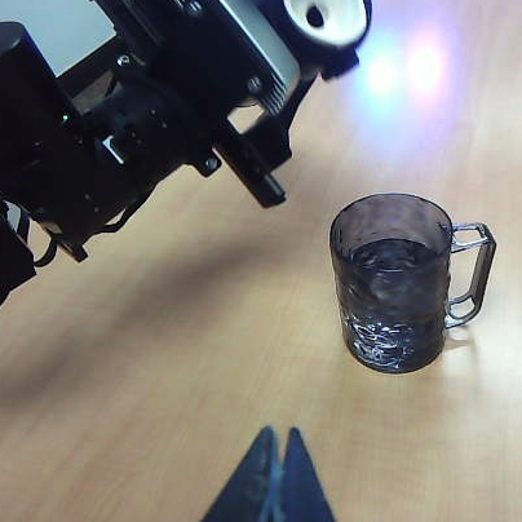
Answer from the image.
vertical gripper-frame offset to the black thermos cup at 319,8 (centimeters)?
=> up by 5.3 centimetres
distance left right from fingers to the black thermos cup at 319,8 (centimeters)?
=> right by 0.5 centimetres
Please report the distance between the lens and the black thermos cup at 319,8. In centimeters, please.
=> 32.3 centimetres
